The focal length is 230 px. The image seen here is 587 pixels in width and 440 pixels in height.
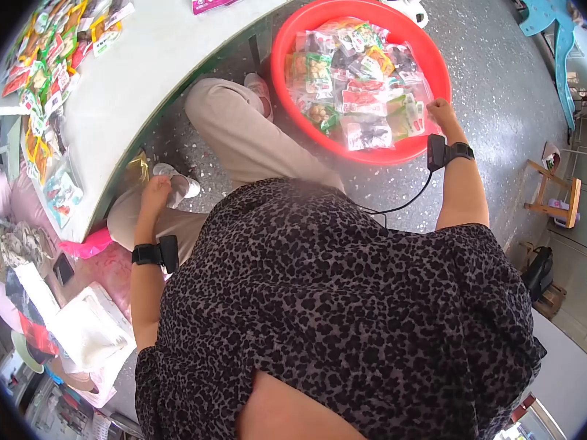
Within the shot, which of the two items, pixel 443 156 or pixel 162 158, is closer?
pixel 443 156

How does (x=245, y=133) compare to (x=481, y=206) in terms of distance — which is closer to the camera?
(x=481, y=206)

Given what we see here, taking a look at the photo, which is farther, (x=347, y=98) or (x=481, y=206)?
(x=347, y=98)

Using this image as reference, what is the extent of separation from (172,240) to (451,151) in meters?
0.545

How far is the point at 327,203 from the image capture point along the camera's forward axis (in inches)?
8.19

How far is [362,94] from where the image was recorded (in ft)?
1.968

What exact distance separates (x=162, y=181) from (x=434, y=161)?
1.758 feet

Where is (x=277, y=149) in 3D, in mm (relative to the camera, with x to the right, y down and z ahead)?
(-30, -123, 380)

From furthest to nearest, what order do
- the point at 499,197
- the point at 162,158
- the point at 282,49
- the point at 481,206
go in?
1. the point at 499,197
2. the point at 162,158
3. the point at 282,49
4. the point at 481,206

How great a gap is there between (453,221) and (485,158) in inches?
40.26

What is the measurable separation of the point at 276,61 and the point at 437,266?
2.122 feet

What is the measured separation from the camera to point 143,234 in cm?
33.9

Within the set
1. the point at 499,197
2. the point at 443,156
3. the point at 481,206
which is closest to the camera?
the point at 481,206

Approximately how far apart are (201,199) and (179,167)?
158 millimetres

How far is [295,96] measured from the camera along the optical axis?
59.6cm

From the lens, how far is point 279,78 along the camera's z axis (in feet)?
1.803

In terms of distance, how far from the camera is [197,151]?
29.85 inches

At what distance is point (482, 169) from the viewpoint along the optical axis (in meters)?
0.850

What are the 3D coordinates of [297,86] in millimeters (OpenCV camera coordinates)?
(9, -409, 601)

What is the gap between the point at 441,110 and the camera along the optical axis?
36.6 centimetres

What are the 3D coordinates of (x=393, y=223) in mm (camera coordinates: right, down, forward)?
(428, 17, 893)

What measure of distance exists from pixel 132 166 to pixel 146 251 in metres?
0.582

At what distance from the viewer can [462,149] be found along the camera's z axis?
1.008 ft
